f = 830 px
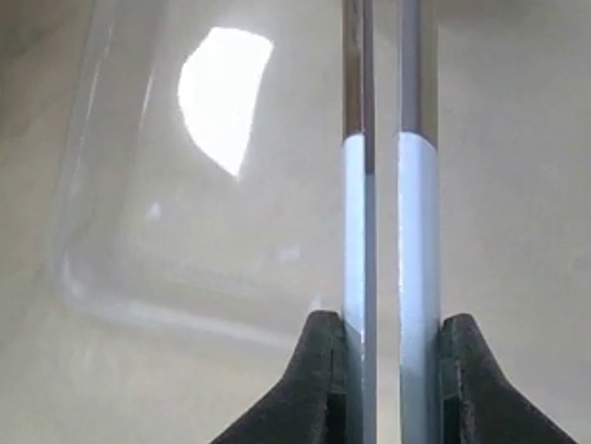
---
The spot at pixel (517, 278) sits 11.8 in from the camera.
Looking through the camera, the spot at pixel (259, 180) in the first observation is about 12.5 in away.
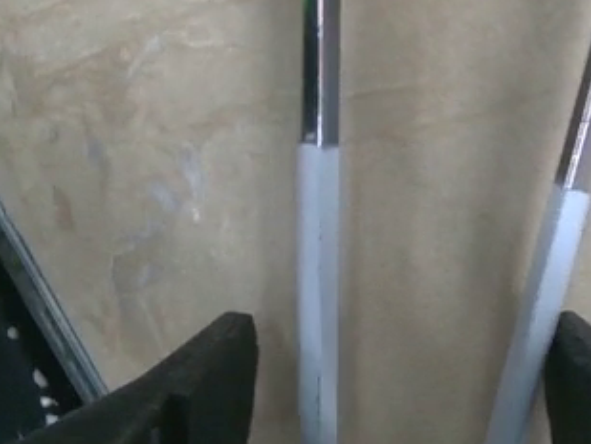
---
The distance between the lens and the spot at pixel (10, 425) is 6.7 in.
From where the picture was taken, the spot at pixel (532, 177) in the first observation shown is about 11.8 in away.
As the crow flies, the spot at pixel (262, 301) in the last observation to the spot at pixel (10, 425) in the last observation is 2.3 in.
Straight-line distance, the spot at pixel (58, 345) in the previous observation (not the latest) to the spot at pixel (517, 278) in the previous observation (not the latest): 7.0 in.
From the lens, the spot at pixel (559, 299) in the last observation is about 5.6 in away.
